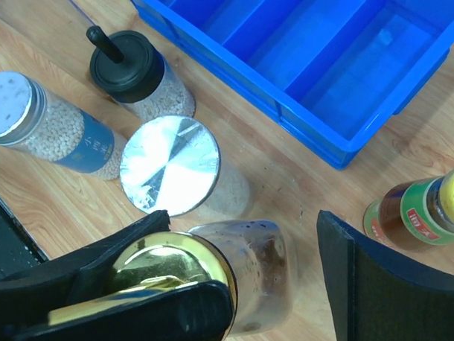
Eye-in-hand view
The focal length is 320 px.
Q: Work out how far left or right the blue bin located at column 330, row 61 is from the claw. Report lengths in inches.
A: 3 in right.
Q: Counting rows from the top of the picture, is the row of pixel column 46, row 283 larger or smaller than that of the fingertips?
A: Larger.
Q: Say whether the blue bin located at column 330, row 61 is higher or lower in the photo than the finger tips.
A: Higher.
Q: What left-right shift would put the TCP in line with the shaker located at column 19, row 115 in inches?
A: 7 in left.
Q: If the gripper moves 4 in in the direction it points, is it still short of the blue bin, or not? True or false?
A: True.
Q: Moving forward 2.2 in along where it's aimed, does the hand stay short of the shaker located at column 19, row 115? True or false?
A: True.
